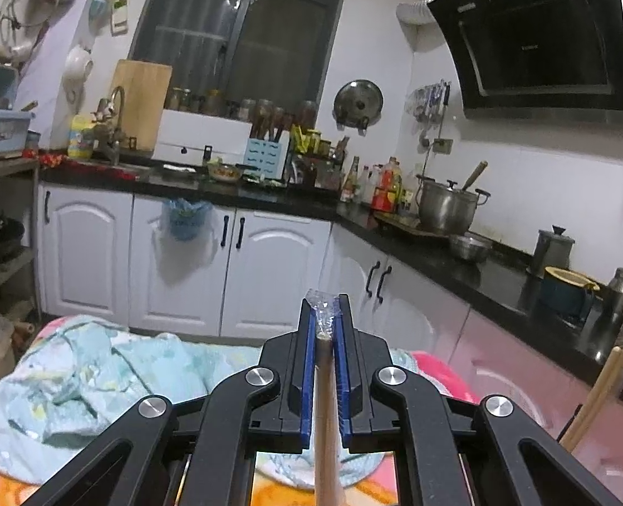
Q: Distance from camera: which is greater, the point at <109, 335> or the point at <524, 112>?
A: the point at <524, 112>
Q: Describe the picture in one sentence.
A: A black two-jaw gripper holds a wooden stick with a clear wrapped tip in front of rumpled blankets, in a kitchen with white cabinets and a dark countertop.
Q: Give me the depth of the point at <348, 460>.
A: 389 millimetres
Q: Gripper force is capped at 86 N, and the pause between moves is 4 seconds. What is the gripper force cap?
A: 86 N
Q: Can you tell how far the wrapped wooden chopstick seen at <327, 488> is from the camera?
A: 111 millimetres
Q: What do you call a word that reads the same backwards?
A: A palindrome
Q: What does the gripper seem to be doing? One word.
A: Grasping
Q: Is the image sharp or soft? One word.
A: Soft
